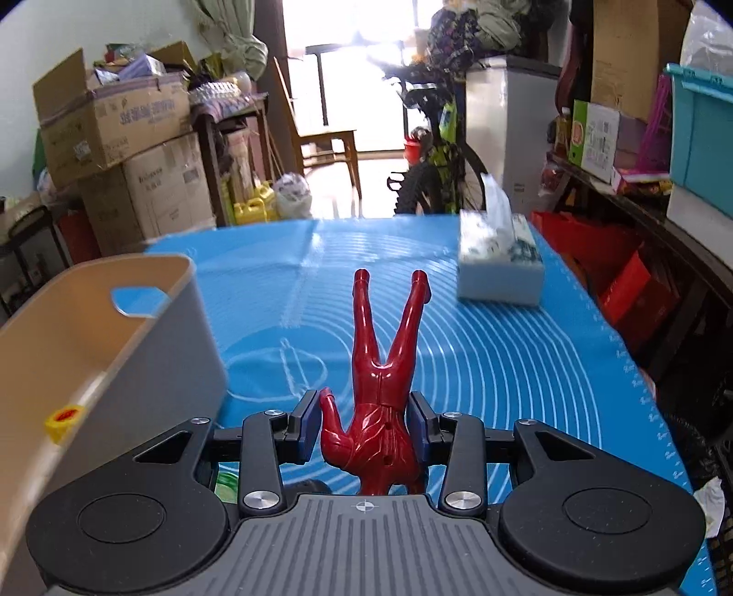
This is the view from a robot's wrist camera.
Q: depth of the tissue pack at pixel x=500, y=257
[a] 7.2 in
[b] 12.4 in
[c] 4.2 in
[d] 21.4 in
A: [b]
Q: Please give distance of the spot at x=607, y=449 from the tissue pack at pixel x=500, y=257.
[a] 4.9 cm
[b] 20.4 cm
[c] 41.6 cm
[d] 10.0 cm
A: [b]
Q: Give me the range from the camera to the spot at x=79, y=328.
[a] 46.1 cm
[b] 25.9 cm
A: [b]
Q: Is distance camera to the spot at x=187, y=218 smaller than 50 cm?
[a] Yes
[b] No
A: [b]
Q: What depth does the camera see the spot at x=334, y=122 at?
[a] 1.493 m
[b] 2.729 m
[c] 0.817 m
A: [b]
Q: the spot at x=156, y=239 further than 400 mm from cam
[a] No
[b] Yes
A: [b]
